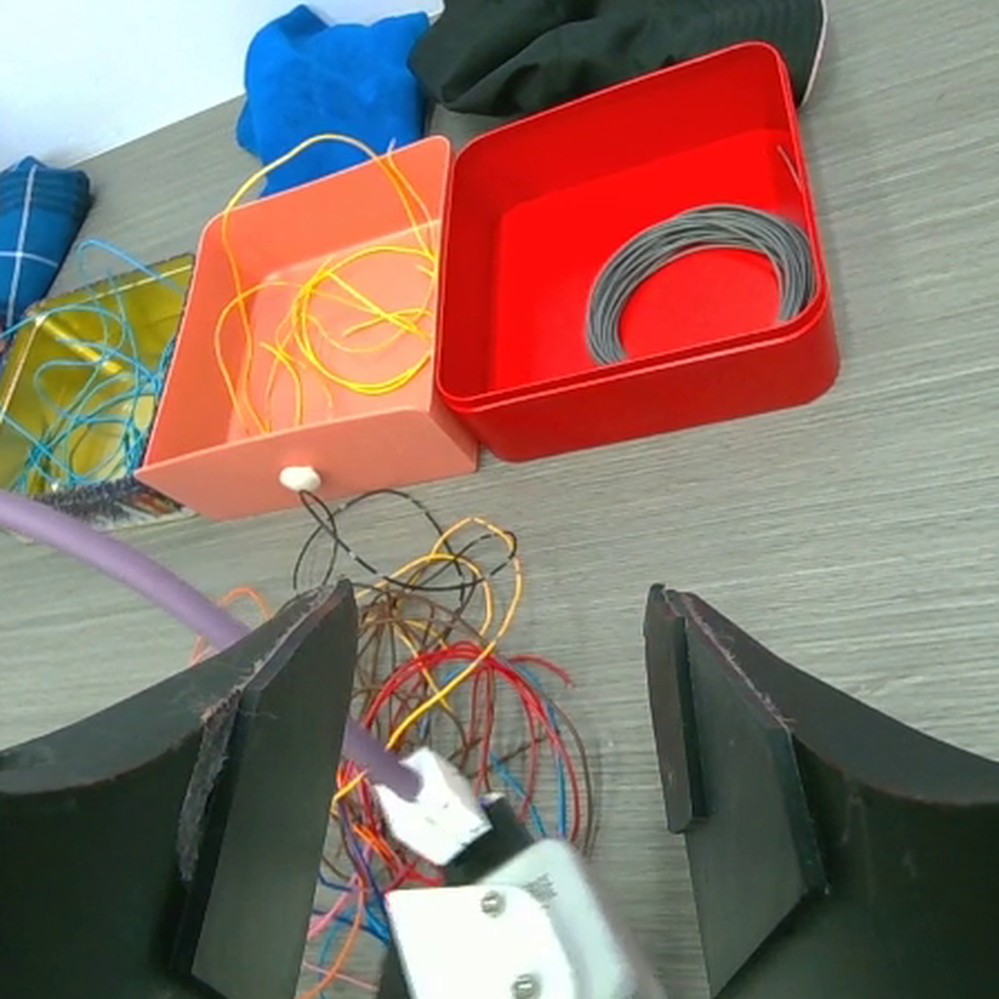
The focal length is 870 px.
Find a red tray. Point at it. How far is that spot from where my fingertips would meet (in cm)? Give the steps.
Where the fingertips would meet: at (500, 616), depth ≈ 14.9 cm
Red tray: at (550, 190), depth ≈ 52.5 cm
Forward = object depth - fingertip depth = 52.5 - 14.9 = 37.6 cm
Right of the fingertips ≈ 2.3 cm
Down from the fingertips ≈ -21.1 cm
Total distance = √(forward² + right² + down²) = √(37.6² + 2.3² + (-21.1)²) = 43.2 cm
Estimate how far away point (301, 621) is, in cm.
12.3
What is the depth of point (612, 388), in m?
0.40
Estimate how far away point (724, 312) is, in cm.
44.1
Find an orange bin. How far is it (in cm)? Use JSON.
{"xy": [250, 410], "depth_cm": 55.6}
